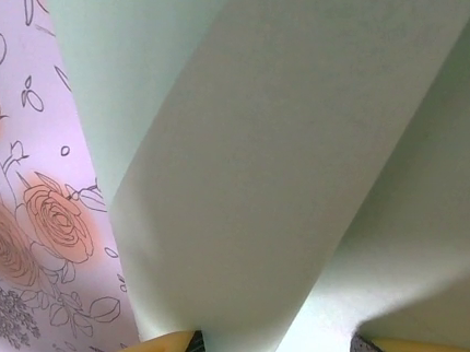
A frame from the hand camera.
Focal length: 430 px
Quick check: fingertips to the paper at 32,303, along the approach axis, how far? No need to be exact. 5cm
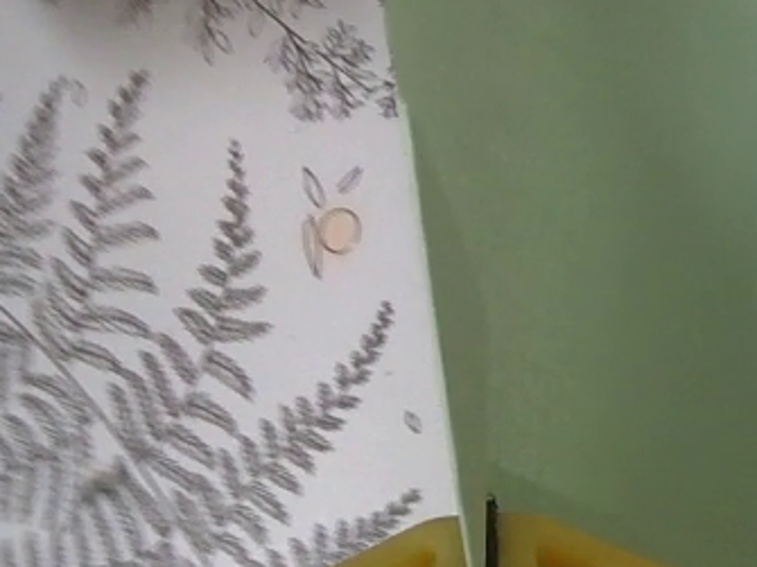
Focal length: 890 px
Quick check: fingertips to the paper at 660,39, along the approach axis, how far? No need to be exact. 6cm
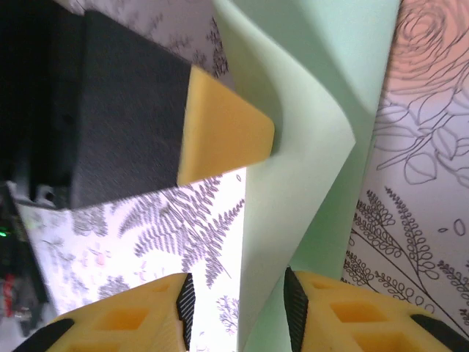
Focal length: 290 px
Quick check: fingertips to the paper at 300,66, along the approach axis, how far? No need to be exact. 4cm
